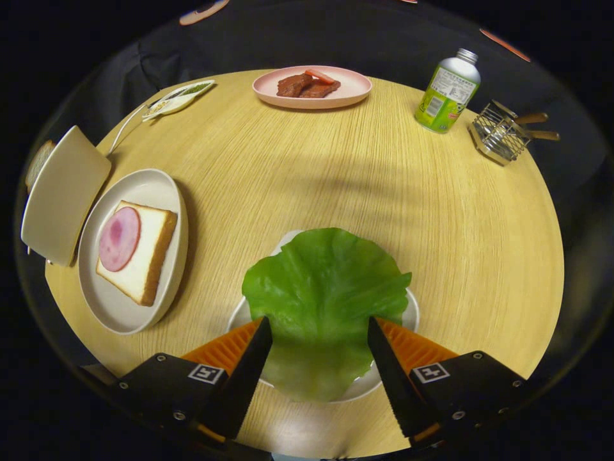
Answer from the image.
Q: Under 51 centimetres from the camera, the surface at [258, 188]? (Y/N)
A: Y
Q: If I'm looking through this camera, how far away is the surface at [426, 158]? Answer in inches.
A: 8.9 inches
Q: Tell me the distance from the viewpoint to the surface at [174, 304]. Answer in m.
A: 0.168 metres
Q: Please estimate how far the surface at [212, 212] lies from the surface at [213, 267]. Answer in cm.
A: 6.7 centimetres
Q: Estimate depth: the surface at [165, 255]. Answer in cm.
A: 17.8 centimetres
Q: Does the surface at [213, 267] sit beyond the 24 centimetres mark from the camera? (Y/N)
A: N
